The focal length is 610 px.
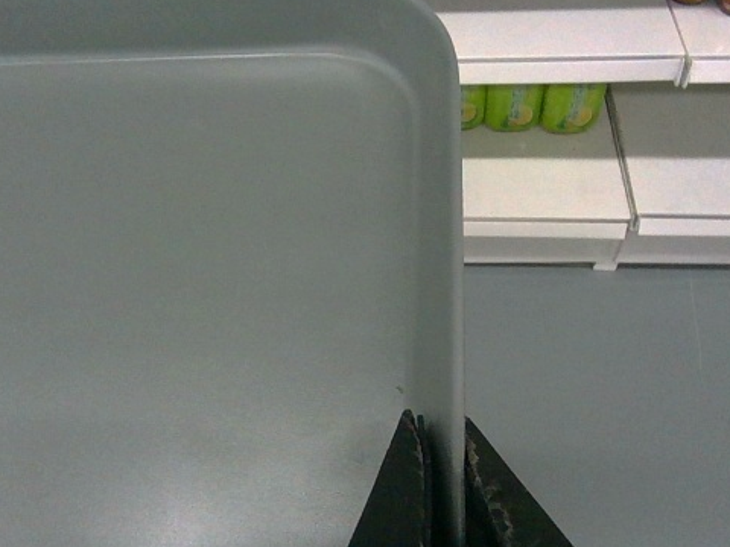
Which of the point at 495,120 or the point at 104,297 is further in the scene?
the point at 495,120

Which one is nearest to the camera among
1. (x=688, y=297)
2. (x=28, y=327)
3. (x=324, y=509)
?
(x=324, y=509)

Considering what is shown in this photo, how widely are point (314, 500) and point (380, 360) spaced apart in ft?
0.09

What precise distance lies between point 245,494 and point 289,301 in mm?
36

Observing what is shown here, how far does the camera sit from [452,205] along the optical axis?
4.60 inches

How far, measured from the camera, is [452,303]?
0.11 m

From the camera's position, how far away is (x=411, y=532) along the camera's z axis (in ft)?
0.23

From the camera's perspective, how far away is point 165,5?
0.15 meters

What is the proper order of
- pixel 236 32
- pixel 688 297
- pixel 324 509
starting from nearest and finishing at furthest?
pixel 324 509 → pixel 236 32 → pixel 688 297

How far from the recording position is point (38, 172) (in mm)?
140

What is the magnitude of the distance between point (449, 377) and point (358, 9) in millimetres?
93

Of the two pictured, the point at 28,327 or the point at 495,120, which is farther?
the point at 495,120

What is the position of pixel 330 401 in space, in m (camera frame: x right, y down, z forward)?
(-0.006, 0.022, 0.105)

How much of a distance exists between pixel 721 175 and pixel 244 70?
105.4 cm

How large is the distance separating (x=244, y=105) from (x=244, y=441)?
8.0cm

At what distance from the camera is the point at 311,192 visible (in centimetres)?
13.1

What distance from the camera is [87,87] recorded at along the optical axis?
0.15 metres

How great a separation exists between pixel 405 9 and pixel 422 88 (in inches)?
0.72

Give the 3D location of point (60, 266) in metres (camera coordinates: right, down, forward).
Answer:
(-0.062, -0.001, 0.125)

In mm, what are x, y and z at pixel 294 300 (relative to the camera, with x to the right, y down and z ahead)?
(-13, 5, 117)

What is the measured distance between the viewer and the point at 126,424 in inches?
4.21

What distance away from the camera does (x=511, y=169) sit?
1.06 meters

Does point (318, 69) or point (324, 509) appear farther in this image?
point (318, 69)
